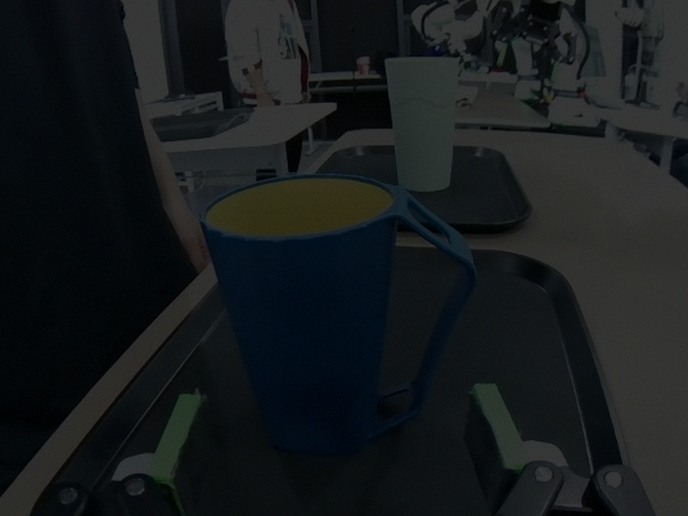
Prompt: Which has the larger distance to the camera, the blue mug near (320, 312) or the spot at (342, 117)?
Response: the spot at (342, 117)

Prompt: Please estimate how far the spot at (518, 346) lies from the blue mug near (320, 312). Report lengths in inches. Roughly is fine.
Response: 6 inches

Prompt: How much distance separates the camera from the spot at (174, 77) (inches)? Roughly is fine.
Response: 196 inches

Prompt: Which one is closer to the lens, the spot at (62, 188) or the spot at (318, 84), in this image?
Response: the spot at (62, 188)

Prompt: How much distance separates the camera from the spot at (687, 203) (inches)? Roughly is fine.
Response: 20 inches

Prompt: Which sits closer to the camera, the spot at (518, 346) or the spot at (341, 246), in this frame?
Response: the spot at (341, 246)

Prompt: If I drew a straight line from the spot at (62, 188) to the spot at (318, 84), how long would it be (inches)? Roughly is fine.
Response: 170 inches

